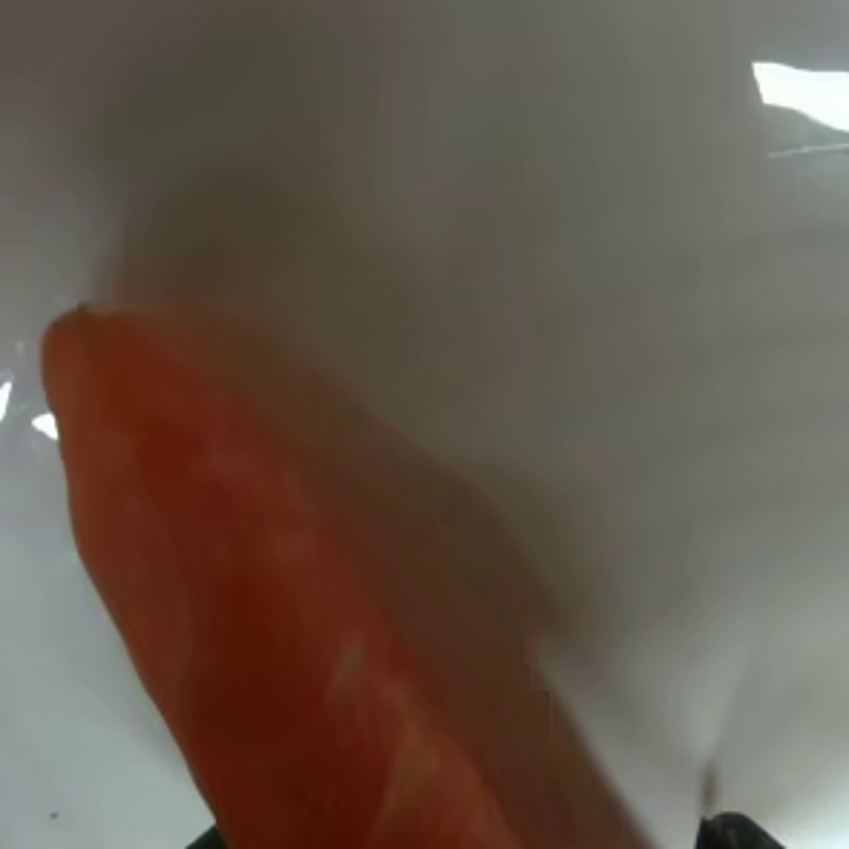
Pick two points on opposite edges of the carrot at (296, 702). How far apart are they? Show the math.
True span ~ 1.9 cm
Edges: (190, 765), (398, 642)
Span in the image = sqrt((398 - 190)**2 + (765 - 642)**2) = 242 px
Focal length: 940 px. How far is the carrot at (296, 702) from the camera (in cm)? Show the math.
Depth = focal length * true span / span in the image = 940 * 1.9 / 242 = 7.4 cm
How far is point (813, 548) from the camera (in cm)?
8.9
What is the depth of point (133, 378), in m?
0.069
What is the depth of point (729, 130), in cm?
6.9
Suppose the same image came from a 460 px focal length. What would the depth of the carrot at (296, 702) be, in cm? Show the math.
Depth = focal length * true span / span in the image = 460 * 1.9 / 242 = 3.6 cm
